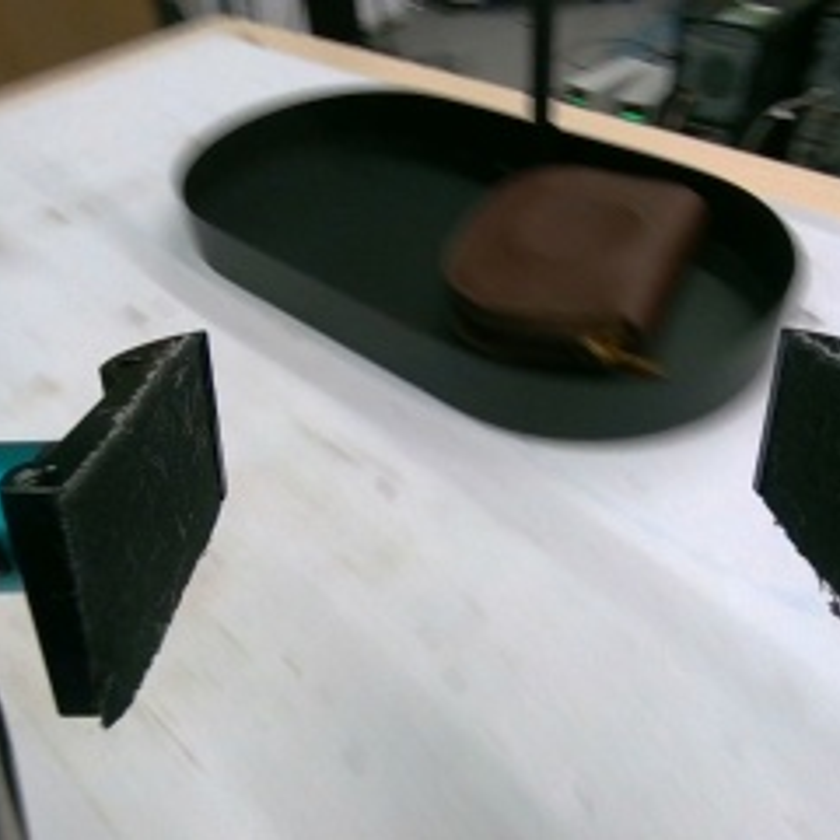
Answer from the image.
**If this photo were rotated a quarter turn anticlockwise, which part would the brown pouch end up in, bottom or top?
[1] bottom
[2] top**
2

**Pulling the brown pouch to centre it in the picture: is the leading edge its left or right side?
[1] right
[2] left**
2

